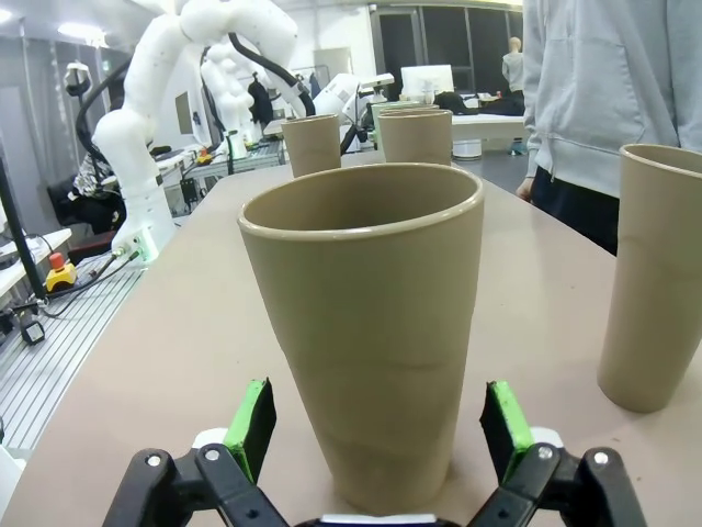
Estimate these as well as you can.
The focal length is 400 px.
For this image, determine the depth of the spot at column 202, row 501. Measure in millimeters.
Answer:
87 mm
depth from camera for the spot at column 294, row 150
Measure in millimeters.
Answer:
558 mm
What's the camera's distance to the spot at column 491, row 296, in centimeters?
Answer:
36.2 cm
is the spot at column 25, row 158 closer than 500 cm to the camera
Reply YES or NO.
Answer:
YES
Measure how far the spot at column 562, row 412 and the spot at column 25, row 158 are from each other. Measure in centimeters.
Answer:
445.2 cm
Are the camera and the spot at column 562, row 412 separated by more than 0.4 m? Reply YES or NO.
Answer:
NO
